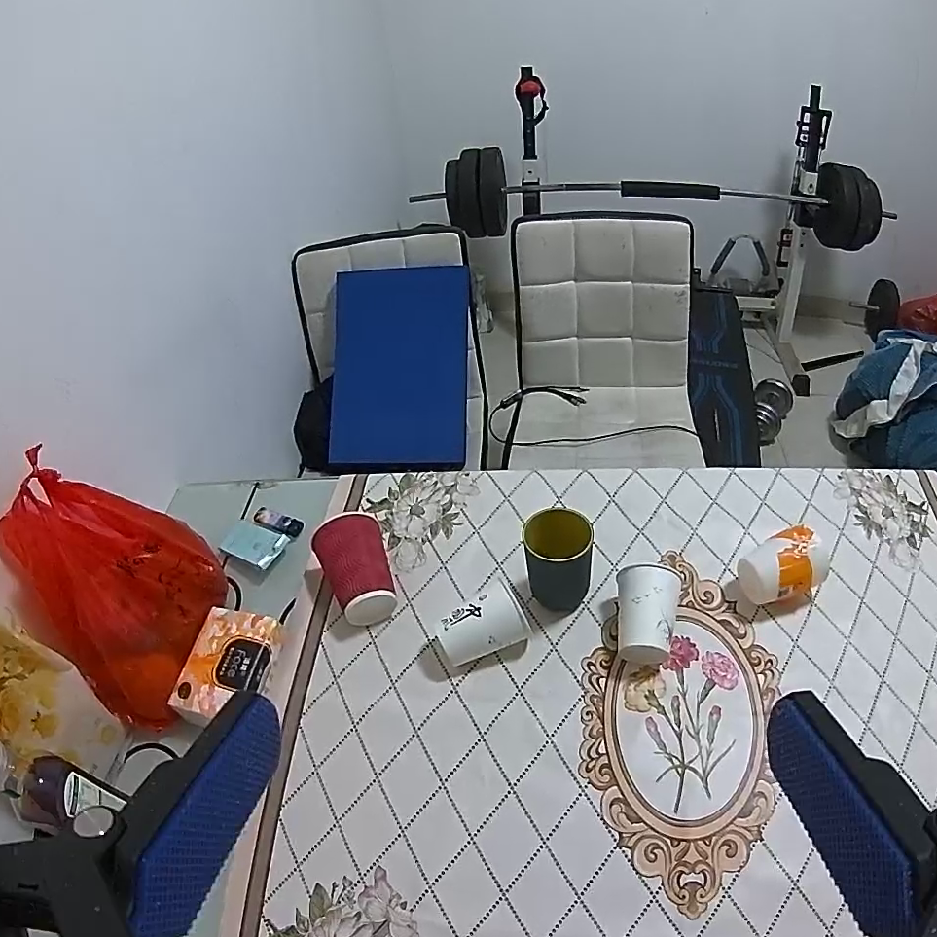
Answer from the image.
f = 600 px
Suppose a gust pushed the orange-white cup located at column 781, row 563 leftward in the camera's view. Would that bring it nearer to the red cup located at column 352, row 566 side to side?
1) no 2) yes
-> 2
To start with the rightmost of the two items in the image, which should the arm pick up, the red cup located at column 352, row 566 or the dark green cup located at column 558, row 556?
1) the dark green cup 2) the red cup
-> 1
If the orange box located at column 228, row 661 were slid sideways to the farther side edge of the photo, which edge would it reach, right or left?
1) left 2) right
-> 2
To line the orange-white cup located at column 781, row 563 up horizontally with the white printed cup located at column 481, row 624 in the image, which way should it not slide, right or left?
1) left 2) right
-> 2
